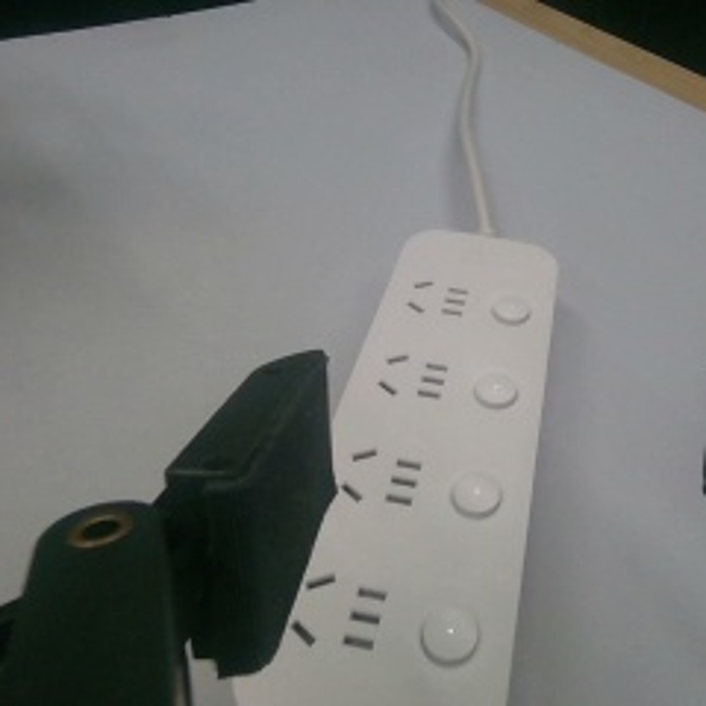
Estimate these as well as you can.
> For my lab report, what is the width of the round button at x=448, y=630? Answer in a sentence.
I'd estimate 0.6 in.
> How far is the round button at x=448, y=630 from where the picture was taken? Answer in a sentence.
I'd estimate 6.4 in.
